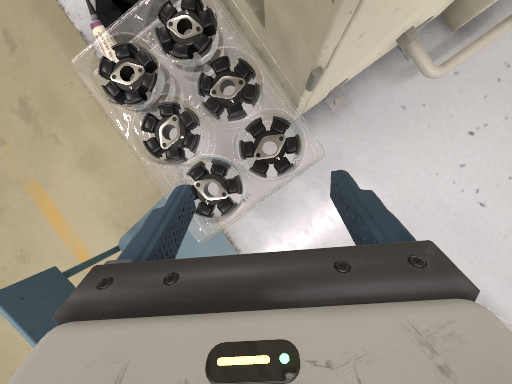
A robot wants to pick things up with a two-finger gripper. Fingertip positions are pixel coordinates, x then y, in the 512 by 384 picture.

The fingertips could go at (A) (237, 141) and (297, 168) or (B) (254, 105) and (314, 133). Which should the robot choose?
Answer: A

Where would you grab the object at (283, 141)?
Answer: [[233, 150], [306, 149]]

